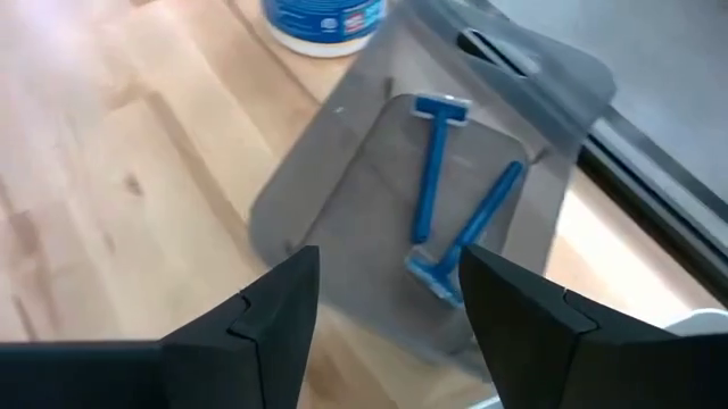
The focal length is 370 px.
The side offset from the fingertips to the blue razor seen at (433, 194) works out to 38 millimetres right.
In camera coordinates, the blue razor seen at (433, 194) has a depth of 250 millimetres.
